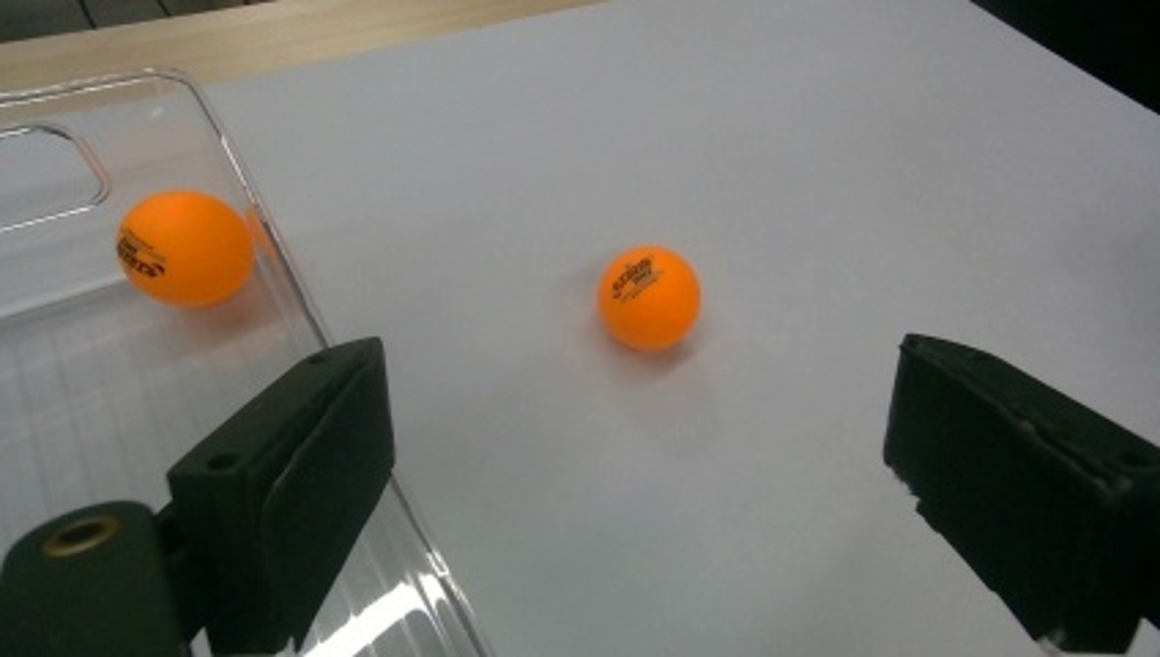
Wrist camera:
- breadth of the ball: 38 mm
